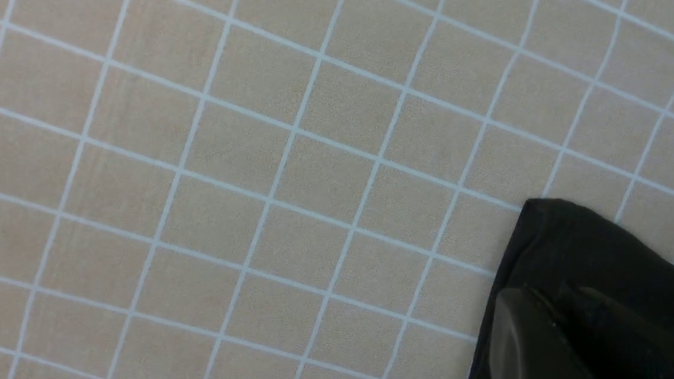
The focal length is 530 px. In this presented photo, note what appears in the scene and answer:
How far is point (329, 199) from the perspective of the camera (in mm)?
293

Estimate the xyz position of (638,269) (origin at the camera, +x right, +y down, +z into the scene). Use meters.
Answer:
(0.183, 0.049, 0.323)

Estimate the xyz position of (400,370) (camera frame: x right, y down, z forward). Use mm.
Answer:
(38, 109, 321)

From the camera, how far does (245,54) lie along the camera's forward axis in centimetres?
28.0

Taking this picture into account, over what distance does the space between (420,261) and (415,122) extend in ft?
0.263

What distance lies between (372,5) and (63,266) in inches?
8.46

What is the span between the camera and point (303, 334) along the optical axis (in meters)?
0.310

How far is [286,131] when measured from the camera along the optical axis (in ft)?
0.938

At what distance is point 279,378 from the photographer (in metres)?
0.315

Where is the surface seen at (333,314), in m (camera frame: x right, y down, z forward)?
(-0.002, 0.073, 0.309)

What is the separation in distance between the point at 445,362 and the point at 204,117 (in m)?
0.200

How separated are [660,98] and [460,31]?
0.127 meters

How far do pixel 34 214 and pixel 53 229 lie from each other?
0.49 inches

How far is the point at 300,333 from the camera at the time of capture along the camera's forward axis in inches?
12.21

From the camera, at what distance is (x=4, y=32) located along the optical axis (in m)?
0.267

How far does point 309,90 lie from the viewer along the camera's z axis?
0.934 ft

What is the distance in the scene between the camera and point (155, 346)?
0.303m

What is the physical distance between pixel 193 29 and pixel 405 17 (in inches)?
4.34
